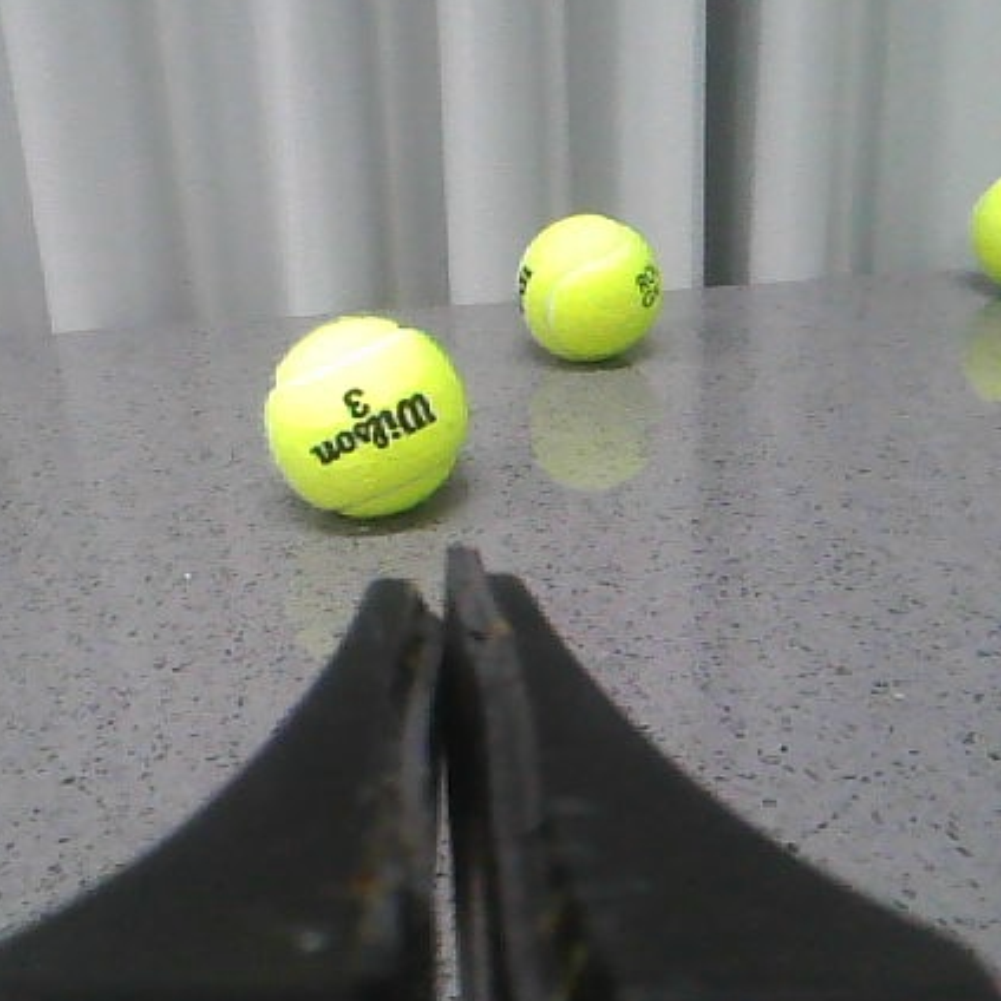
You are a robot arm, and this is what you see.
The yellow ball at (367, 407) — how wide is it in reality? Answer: 0.065m
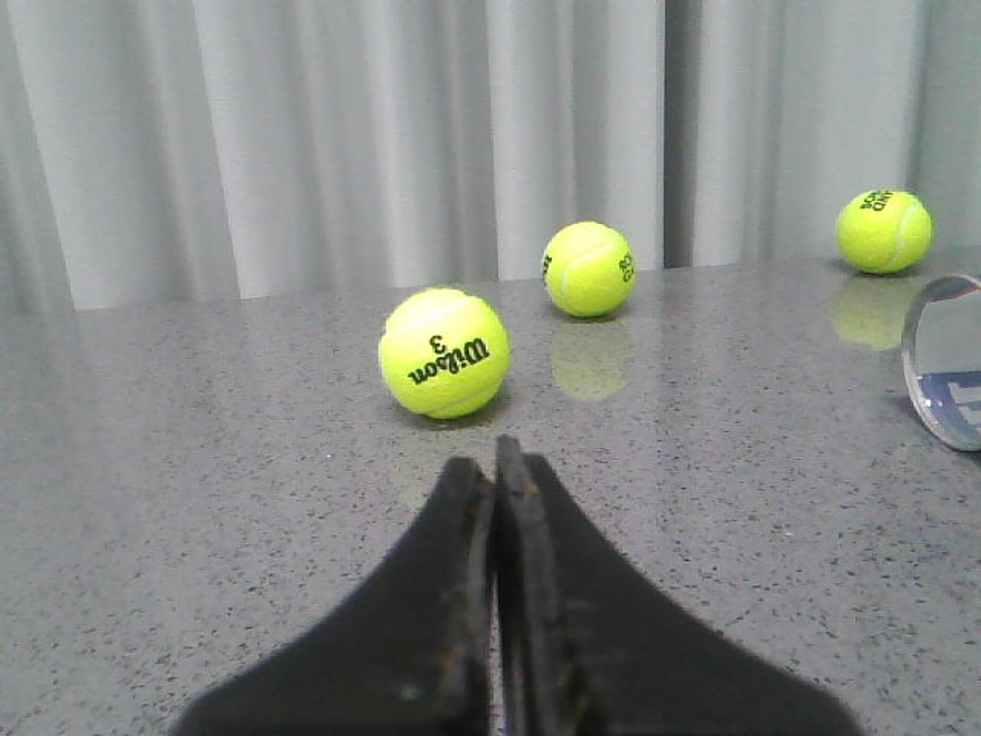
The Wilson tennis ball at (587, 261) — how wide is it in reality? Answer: 0.065m
